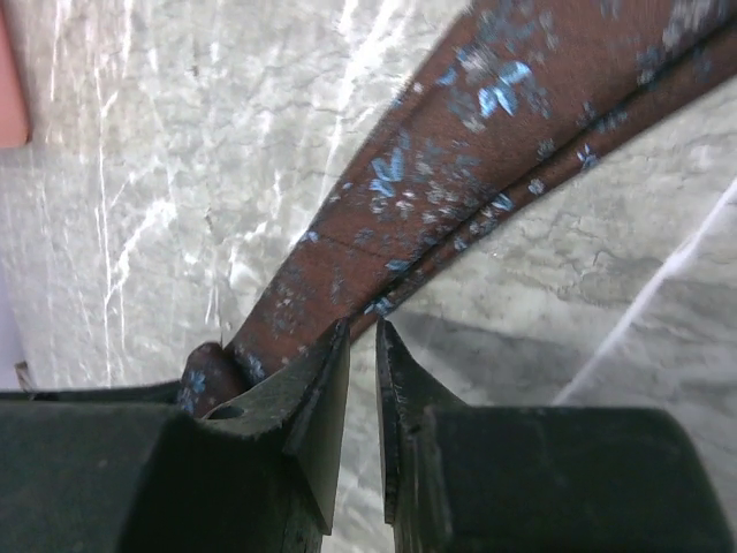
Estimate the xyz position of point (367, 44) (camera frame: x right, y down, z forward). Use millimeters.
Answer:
(-3, -71, 138)

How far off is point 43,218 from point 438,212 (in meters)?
0.42

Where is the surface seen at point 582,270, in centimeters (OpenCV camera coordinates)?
(5.2, -0.1, 11.4)

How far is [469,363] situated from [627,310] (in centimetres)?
5.0

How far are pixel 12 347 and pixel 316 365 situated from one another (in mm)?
749

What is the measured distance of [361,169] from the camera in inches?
5.47

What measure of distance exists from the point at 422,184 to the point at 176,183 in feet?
0.52

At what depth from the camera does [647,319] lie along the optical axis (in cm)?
10.7

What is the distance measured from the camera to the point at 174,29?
0.20m

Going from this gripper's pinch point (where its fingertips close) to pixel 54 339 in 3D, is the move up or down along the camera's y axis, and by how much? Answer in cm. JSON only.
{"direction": "down", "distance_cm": 5.2}

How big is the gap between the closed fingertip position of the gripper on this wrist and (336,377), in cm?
3.6

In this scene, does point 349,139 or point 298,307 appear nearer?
point 349,139

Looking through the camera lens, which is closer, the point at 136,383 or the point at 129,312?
the point at 129,312

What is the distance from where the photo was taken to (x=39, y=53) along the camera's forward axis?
0.31 metres

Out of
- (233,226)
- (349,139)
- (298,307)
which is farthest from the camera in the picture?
(233,226)

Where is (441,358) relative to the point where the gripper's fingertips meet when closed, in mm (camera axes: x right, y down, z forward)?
(26, 10, 0)

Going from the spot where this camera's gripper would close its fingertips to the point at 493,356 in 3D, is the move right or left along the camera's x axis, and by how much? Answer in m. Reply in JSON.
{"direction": "right", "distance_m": 0.040}

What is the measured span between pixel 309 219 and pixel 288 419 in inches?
4.48

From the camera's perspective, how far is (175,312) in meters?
0.27

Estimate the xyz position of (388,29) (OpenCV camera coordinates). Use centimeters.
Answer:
(0.3, -7.2, 13.2)

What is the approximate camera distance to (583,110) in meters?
0.10

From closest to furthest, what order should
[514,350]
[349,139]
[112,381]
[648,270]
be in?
1. [648,270]
2. [514,350]
3. [349,139]
4. [112,381]

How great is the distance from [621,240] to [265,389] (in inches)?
3.43

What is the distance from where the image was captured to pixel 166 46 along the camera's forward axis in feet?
0.69

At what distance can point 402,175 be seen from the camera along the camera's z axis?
129mm

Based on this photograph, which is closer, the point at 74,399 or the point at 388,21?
the point at 388,21

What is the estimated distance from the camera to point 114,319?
343mm
